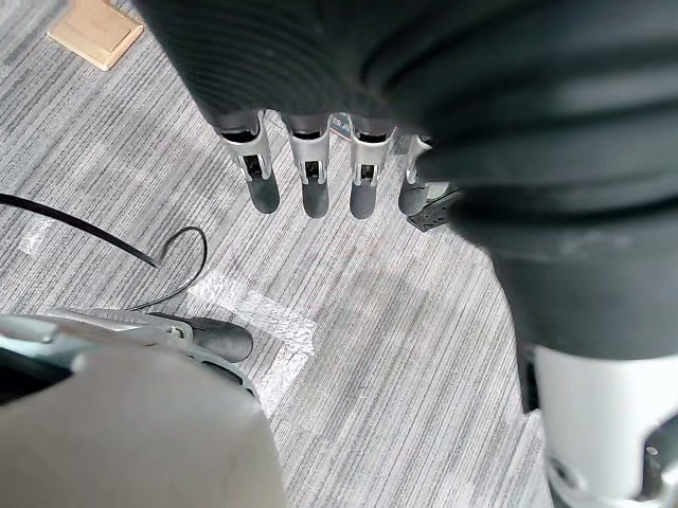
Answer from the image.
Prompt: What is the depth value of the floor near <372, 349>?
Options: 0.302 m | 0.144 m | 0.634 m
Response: 0.634 m

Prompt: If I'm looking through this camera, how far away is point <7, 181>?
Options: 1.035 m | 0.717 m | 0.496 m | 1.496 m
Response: 0.496 m

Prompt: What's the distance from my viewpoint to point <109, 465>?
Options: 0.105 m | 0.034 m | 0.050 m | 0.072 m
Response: 0.105 m

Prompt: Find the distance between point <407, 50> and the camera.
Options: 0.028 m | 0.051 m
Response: 0.051 m

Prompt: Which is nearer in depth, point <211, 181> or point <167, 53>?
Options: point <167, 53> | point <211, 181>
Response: point <167, 53>

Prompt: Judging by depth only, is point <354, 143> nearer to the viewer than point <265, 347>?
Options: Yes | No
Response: Yes

